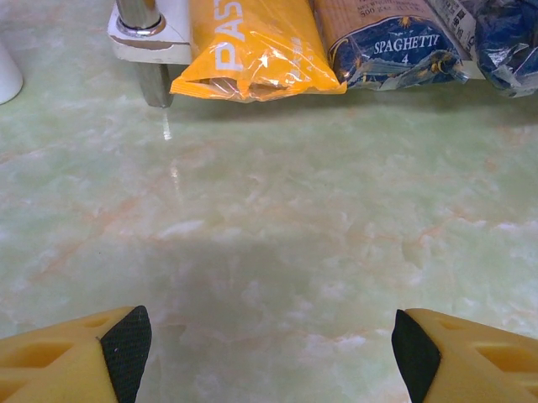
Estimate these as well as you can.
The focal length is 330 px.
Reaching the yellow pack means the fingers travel 1 centimetre to the left, 6 centimetres up and 12 centimetres forward.
